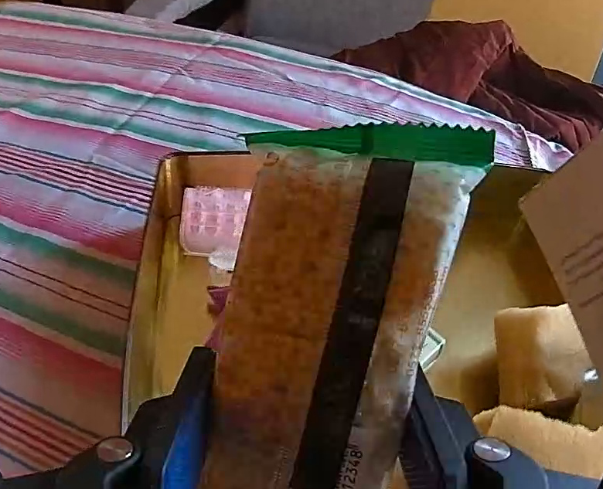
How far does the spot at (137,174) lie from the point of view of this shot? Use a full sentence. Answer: Measured from the camera, the spot at (137,174) is 0.332 metres away.
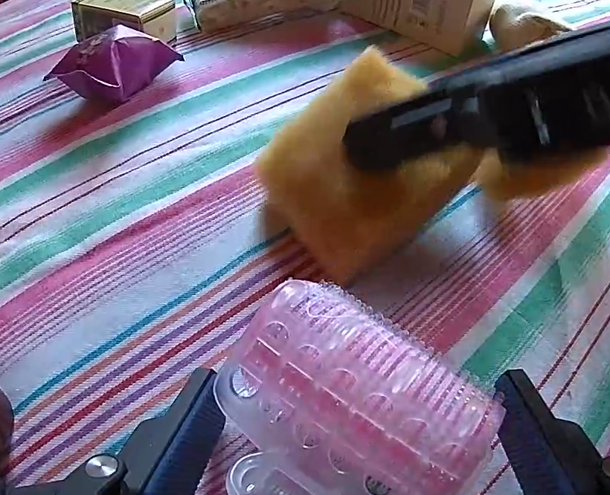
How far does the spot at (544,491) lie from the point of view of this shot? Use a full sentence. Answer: Measured from the camera, the spot at (544,491) is 0.073 metres away.
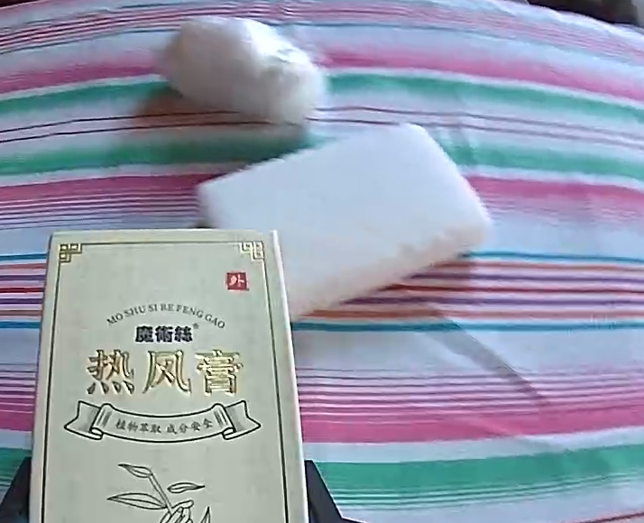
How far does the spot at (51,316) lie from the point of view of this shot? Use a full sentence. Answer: Measured from the camera, the spot at (51,316) is 0.102 metres away.
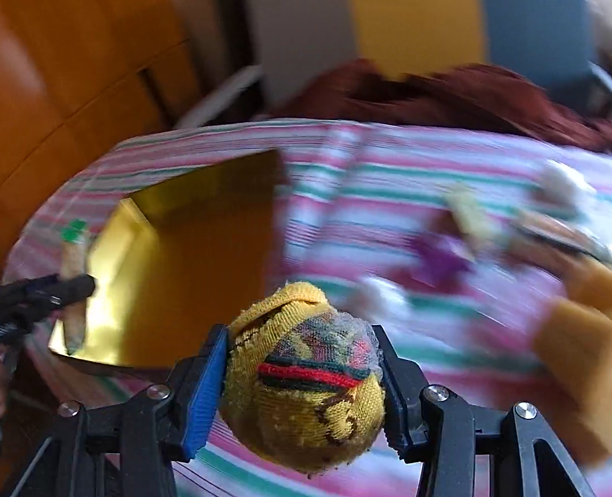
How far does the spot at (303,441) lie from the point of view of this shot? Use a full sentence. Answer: Measured from the camera, the spot at (303,441) is 0.075 metres away.
